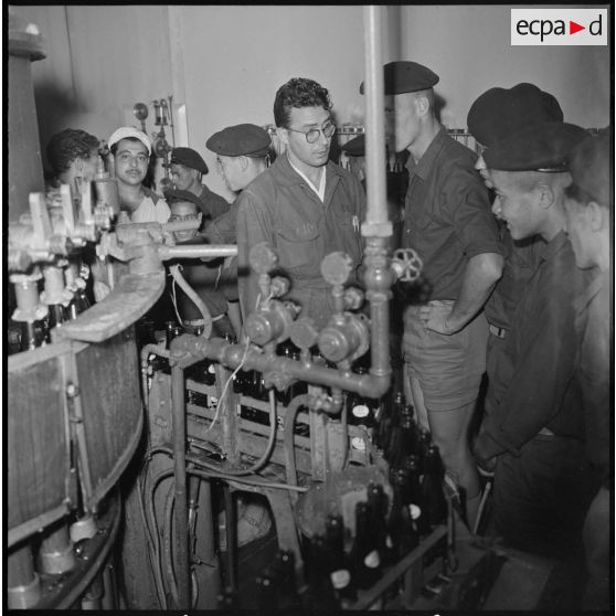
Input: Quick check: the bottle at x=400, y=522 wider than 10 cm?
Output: No
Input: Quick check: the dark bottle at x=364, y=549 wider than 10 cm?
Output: No
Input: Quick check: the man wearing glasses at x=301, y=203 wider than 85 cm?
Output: No
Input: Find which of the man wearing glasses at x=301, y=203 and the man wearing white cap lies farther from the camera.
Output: It would be the man wearing white cap.
